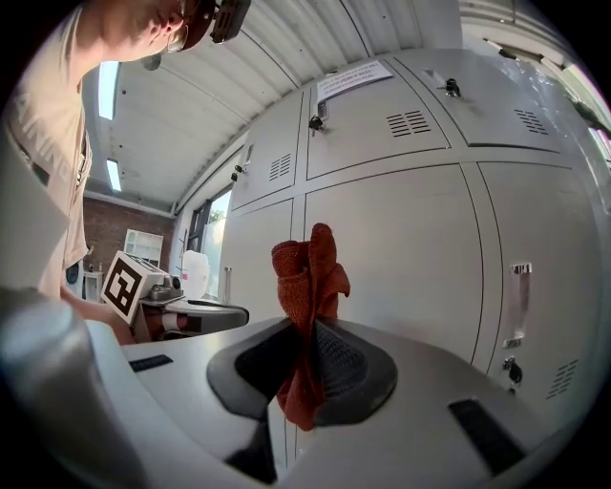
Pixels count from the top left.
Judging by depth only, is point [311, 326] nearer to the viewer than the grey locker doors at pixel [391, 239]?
yes
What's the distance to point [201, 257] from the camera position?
124.7 centimetres
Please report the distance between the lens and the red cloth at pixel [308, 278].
10.1 centimetres
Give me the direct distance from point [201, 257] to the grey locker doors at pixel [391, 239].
158.0 centimetres
